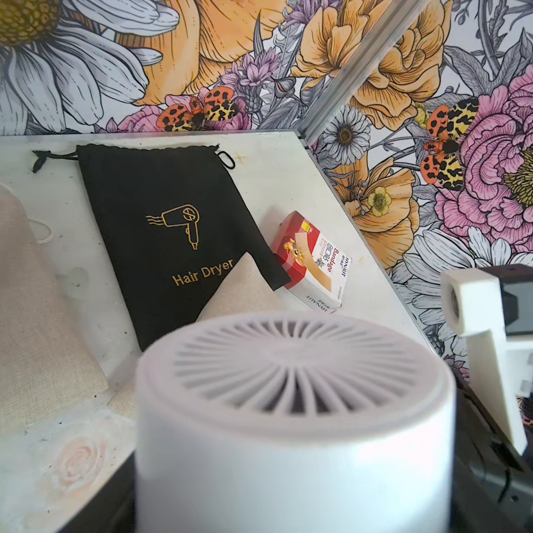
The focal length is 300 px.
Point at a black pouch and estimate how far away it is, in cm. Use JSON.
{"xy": [179, 228], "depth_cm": 41.1}
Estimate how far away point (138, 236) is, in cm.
37.0
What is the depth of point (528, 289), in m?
0.160
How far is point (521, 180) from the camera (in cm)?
53.2
